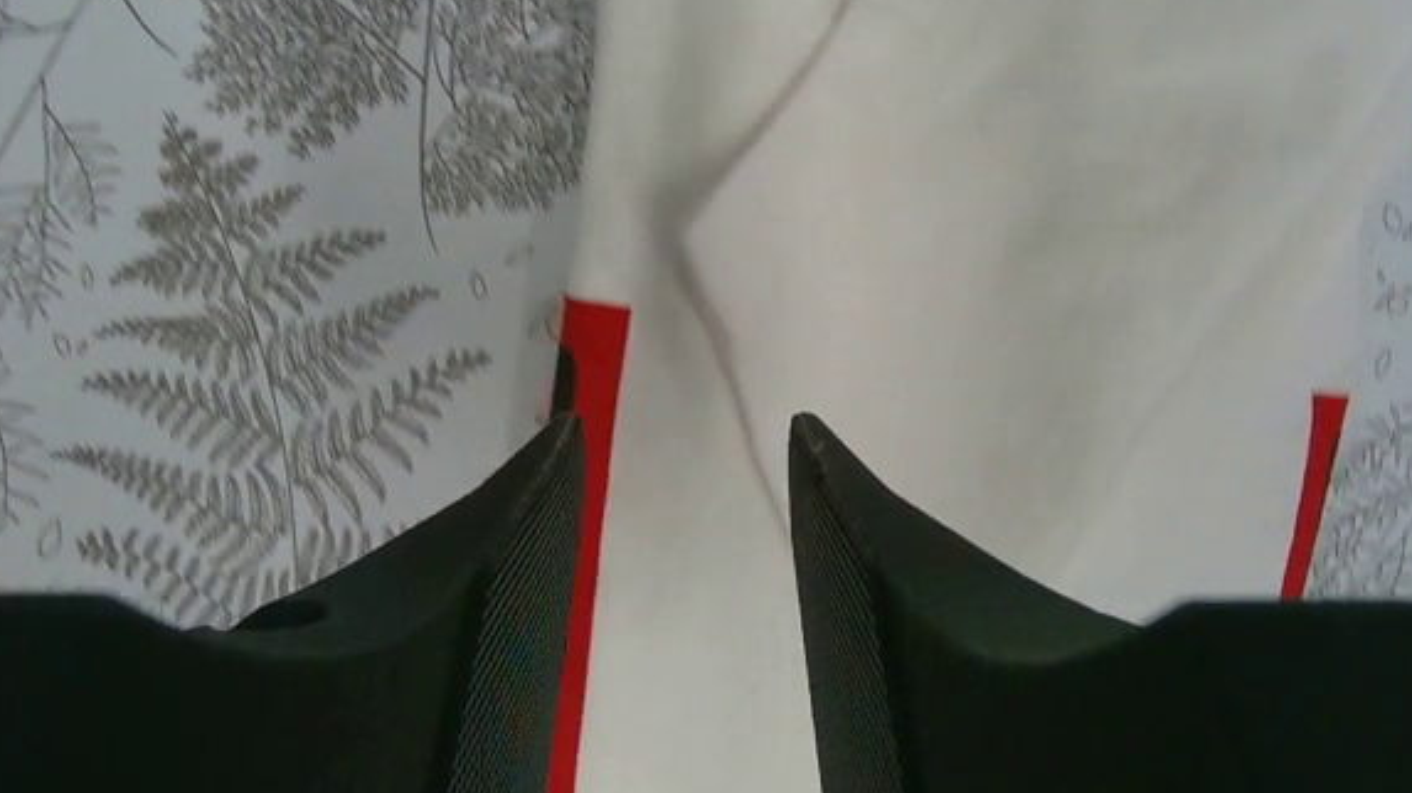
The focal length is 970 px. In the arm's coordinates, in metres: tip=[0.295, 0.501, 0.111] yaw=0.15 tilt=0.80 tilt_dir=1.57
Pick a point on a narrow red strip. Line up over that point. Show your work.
Narrow red strip: pixel (590, 326)
Where the gripper would land: (645, 374)
Offset right in the image: about -0.012 m
Offset up in the image: about 0.011 m
Image right, in the arm's axes = (cos(yaw), sin(yaw)) = (cos(0.15), sin(0.15)) = (0.989, 0.149)
Image up, in the arm's axes = (-sin(yaw), cos(yaw)) = (-0.149, 0.989)
Move = offset right * image right + offset up * image up = -0.012 * (0.989, 0.149) + 0.011 * (-0.149, 0.989) = (-0.014, 0.009) m
New position = tip + move = (0.295, 0.501) + (-0.014, 0.009) = (0.281, 0.510) m
Distance to move = sqrt((-0.014)^2 + 0.009^2) = 0.017 m
Lined up already (within 0.02 m)? 0.017 < 0.02, so yes
